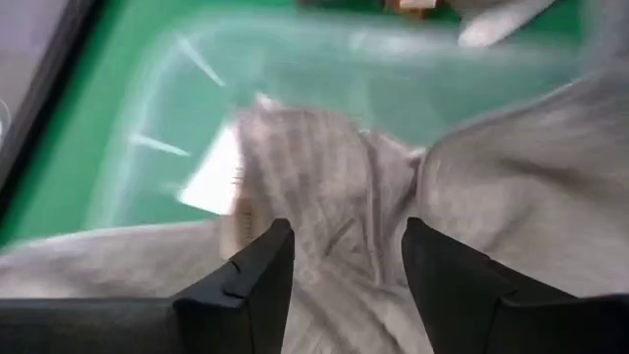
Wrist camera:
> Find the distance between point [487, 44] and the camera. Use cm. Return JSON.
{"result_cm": 23.4}
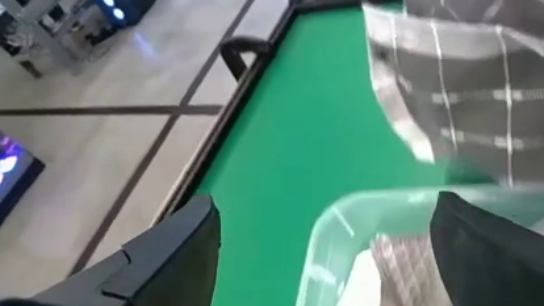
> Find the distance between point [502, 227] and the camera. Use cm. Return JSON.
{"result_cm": 8.2}
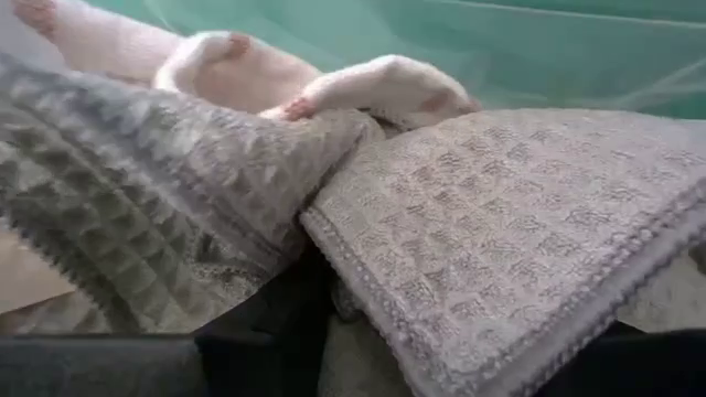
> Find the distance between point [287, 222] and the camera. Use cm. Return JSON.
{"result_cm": 8.3}
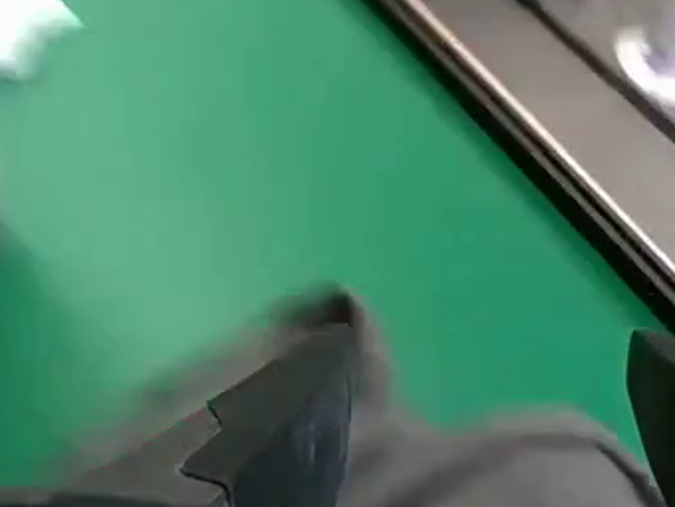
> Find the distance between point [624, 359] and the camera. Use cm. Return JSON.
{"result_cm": 34.6}
